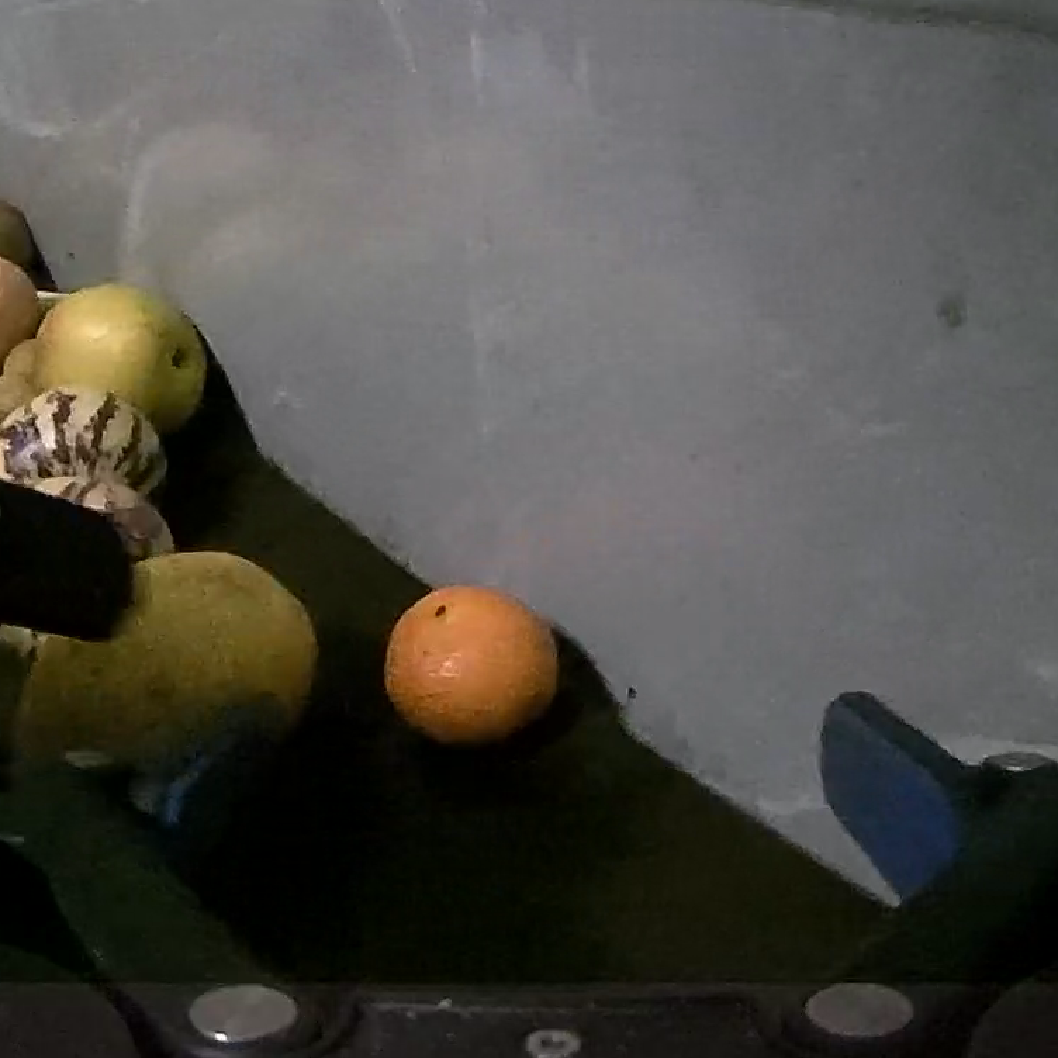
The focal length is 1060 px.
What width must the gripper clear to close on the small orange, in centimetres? 3.4
